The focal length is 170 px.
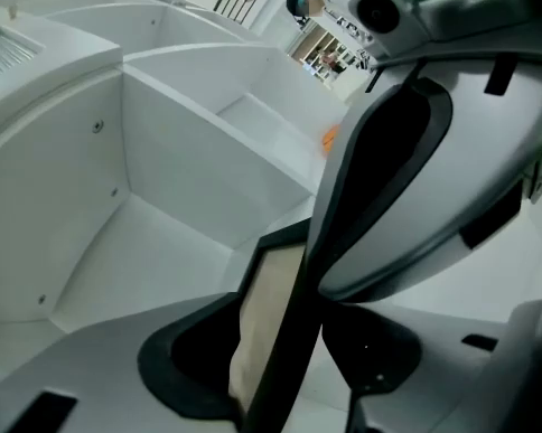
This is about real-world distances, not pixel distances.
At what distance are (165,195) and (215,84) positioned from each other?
311mm

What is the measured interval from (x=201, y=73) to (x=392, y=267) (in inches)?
15.92

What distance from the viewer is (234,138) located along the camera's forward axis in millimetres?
146

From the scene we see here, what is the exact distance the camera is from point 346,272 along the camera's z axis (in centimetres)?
6.4

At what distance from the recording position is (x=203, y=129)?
5.68 inches

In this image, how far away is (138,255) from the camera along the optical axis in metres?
0.25

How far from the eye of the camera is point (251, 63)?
0.43 m

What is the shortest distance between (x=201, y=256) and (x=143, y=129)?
236mm

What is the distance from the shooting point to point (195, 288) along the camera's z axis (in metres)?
0.29

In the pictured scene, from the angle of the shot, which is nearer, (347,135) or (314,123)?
(347,135)

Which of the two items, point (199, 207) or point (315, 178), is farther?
point (315, 178)

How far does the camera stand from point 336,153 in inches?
4.03

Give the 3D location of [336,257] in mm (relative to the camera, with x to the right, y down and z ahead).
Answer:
(29, 19, 71)

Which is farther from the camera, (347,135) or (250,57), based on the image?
(250,57)

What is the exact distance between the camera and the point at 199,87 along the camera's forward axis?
0.30 meters

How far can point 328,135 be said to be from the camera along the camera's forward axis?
2.395 ft

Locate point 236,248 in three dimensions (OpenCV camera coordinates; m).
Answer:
(-0.068, 0.065, 0.331)

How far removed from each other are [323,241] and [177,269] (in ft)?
0.95

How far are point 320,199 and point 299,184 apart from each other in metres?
0.07

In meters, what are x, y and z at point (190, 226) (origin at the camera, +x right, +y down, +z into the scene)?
(-0.155, 0.020, 0.314)

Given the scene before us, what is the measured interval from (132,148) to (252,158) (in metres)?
0.17

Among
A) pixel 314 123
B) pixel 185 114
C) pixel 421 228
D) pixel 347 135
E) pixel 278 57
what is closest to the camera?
pixel 421 228

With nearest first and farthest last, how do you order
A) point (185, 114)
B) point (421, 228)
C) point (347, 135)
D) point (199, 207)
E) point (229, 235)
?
point (421, 228) → point (347, 135) → point (185, 114) → point (199, 207) → point (229, 235)
